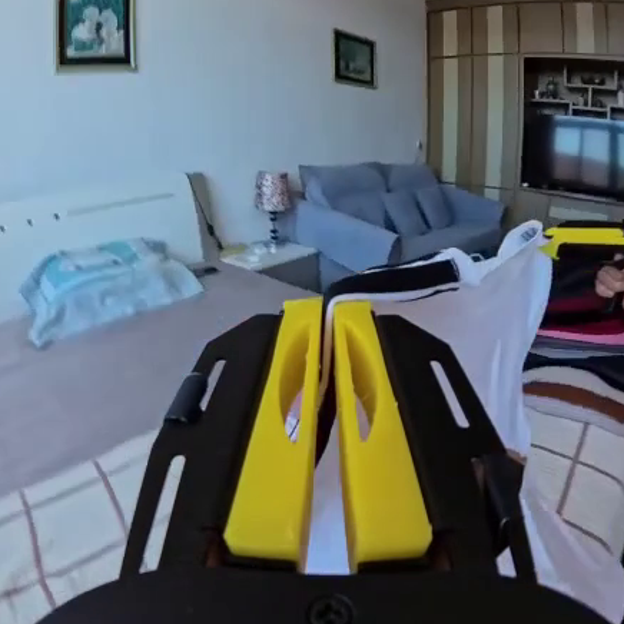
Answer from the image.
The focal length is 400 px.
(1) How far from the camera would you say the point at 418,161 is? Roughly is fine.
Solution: Estimated at 4.5 m.
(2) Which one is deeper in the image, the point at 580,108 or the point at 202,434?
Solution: I'd go with the point at 580,108.
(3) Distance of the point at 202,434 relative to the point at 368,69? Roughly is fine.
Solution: That's roughly 4.3 m.
